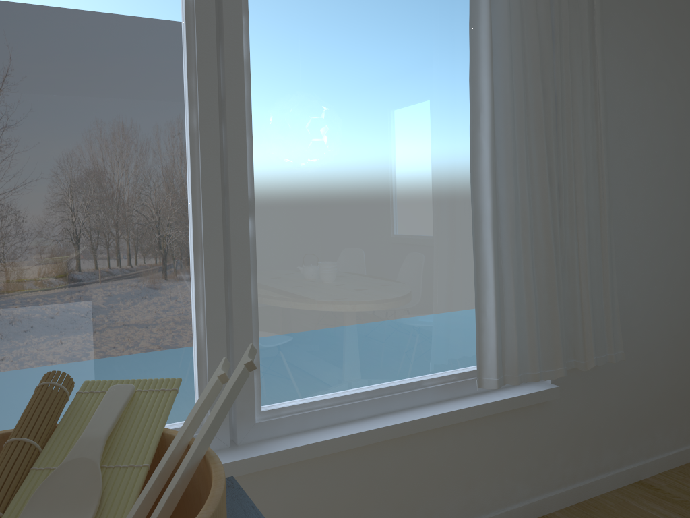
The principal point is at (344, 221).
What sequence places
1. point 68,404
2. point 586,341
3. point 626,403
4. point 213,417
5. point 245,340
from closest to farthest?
point 213,417 < point 68,404 < point 245,340 < point 586,341 < point 626,403

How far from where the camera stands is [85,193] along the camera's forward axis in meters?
1.77

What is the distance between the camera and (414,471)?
2.21m

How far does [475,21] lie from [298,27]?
0.70 metres

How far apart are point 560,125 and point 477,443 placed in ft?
4.32

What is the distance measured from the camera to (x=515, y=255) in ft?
7.50

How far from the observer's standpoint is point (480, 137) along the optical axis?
2.29 meters

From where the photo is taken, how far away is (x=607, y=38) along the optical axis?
267cm

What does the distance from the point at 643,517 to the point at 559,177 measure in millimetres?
1450

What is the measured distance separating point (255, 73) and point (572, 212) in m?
1.40

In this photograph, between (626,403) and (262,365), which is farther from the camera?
(626,403)

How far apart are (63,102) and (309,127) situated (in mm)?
787

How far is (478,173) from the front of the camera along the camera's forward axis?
2295 millimetres

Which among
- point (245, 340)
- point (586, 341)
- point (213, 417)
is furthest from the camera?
point (586, 341)

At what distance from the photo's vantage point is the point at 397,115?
2.27m

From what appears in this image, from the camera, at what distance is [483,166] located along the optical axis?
228cm

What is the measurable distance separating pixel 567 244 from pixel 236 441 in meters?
1.50

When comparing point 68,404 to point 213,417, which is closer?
point 213,417

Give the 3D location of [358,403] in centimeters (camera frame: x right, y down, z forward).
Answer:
(5, 66, 216)

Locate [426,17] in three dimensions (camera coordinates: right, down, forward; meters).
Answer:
(0.32, -0.79, 2.33)

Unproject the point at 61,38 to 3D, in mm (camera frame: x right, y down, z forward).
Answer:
(-824, -530, 1733)

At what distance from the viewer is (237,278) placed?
1.95m

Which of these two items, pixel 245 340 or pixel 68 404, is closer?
pixel 68 404
